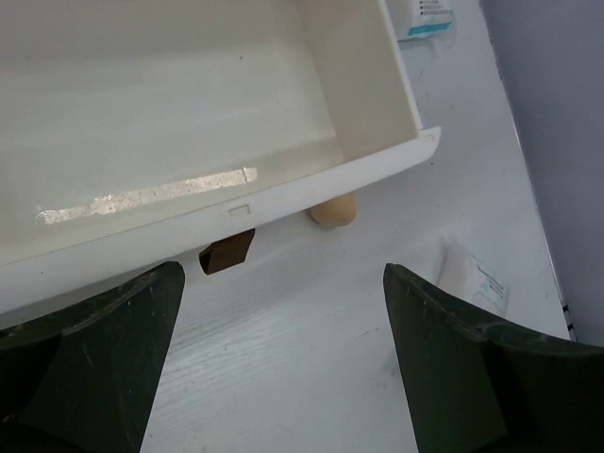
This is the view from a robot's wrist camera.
Length of the straight line joining the surface at (x=122, y=218) and the drawer located at (x=189, y=123), in inches? Tell me briefly. About 2.6 inches, straight-line.
the depth at the drawer located at (x=189, y=123), in inches? Tell me briefly. 8.5 inches, roughly.
Figure out whether the surface at (x=492, y=428) or the surface at (x=29, y=255) is nearer the camera. Tell me briefly. The surface at (x=492, y=428), I think.
How long would a straight line from the surface at (x=29, y=255) to the surface at (x=157, y=99) be, in inches? Tell me briefly. ~4.1 inches
